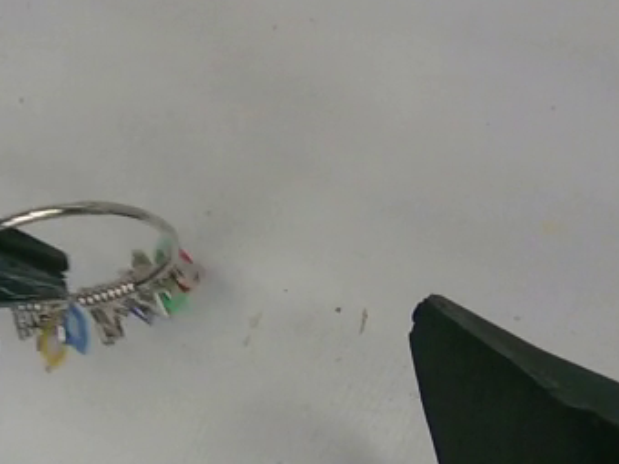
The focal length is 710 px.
Input: Depth reading at the spot at (399,255)?
a) 0.442 m b) 0.209 m
Output: a)
Input: What's the spatial distance between the spot at (130,328) and the spot at (537,171)?
a) 0.536 m b) 0.272 m c) 0.382 m
Output: b)
Input: What depth does the camera see the spot at (537,171) at?
a) 0.441 m b) 0.081 m c) 0.251 m d) 0.143 m
Output: a)
Input: From the camera, how far is the spot at (428,232)?
a) 0.311 m b) 0.442 m
Output: b)
Input: What's the range from the camera to the spot at (421,182)?
a) 0.225 m b) 0.910 m c) 0.453 m
Output: c)
